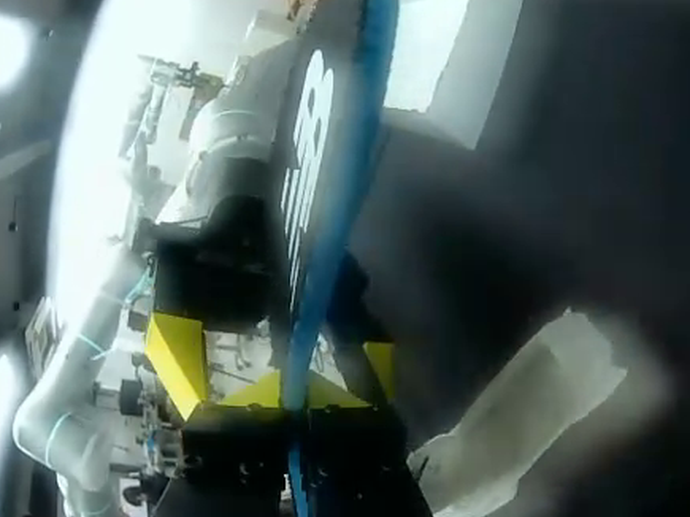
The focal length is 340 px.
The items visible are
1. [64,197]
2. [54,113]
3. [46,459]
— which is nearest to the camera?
[46,459]

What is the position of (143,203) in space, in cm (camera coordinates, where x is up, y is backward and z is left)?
(28.6, -150.6, 104.4)

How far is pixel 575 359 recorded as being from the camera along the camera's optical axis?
0.175m

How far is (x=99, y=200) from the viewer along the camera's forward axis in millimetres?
3486

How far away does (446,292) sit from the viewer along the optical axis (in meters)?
0.409

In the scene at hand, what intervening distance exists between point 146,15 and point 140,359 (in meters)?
4.394

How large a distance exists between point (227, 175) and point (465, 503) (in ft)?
1.118

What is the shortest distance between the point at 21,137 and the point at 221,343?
3832 mm

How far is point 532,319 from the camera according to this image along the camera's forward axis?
30.4cm

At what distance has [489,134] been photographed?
381 mm

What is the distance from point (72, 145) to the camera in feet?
9.882

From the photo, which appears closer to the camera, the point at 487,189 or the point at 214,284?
the point at 214,284

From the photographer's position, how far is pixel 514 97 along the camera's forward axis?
13.65 inches

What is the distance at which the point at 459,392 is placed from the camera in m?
0.359

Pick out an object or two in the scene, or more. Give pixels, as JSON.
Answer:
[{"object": "insole", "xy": [333, 121]}]

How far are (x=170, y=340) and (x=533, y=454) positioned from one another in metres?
0.257

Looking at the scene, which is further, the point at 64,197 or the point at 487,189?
the point at 64,197

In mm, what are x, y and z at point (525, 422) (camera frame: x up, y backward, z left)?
(-128, -214, -147)
